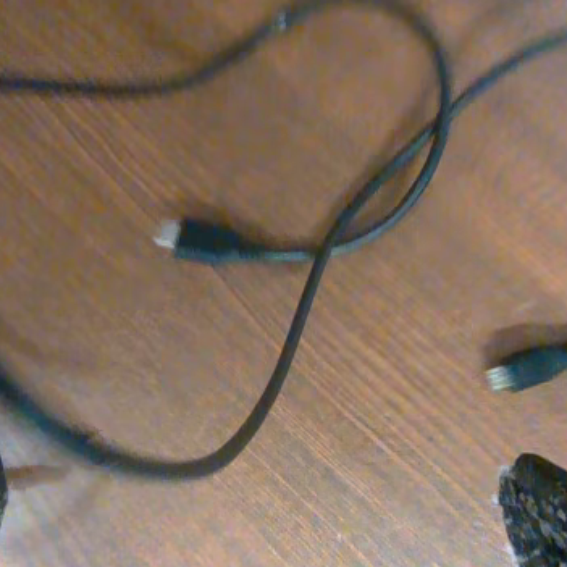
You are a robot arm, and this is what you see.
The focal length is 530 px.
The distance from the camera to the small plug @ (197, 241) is 25cm.
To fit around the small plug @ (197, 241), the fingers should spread 2cm.
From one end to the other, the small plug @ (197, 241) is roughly 5cm.
